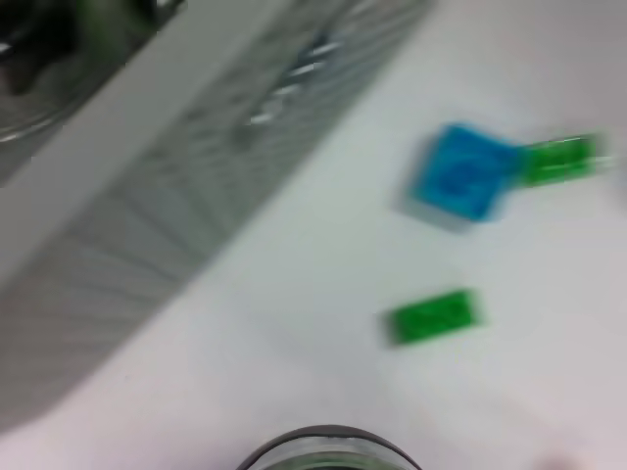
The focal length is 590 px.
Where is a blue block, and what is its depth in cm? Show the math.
Pixel: (471, 168)
Edges: (428, 156), (506, 189)
Span in the image = sqrt((506 - 428)^2 + (189 - 156)^2) = 85 px
Physical span: about 3.4 cm
Distance = focal length * physical span / span in the image = 590 * 3.4 / 85 = 23.6 cm
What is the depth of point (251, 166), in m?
0.170
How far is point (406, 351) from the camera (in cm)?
23.8
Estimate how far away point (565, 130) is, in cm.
25.0
